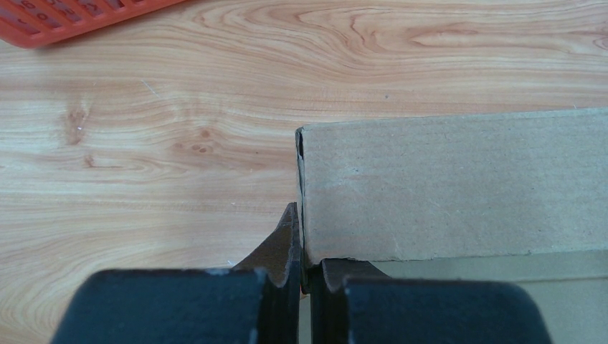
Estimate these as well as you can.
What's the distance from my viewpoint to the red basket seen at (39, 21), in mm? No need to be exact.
approx. 196 mm

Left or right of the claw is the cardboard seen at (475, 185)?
right

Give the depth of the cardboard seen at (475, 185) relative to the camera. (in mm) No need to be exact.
approx. 95 mm

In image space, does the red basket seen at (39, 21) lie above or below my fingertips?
above

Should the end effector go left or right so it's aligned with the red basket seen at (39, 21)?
left

